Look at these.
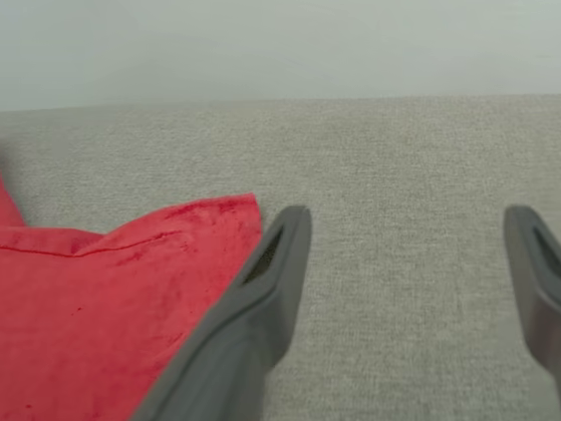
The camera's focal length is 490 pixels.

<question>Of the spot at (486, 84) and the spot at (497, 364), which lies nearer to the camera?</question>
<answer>The spot at (497, 364)</answer>
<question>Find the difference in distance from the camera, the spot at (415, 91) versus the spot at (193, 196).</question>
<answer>Approximately 9.9 inches</answer>
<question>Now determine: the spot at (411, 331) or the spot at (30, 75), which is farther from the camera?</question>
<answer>The spot at (30, 75)</answer>
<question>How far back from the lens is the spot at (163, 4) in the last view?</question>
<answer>Approximately 21.9 inches</answer>
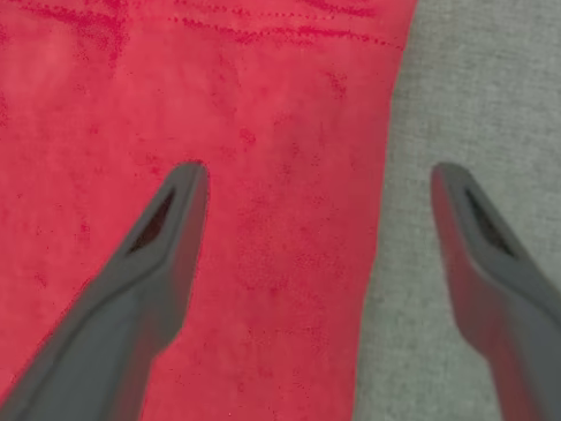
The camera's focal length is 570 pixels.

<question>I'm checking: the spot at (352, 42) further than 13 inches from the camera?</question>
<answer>Nope</answer>
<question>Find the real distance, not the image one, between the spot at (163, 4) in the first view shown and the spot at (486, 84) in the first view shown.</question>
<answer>Approximately 14.4 inches</answer>
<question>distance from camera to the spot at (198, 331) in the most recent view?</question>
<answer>Approximately 6.1 inches</answer>
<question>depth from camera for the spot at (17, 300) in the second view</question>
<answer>Approximately 6.2 inches</answer>
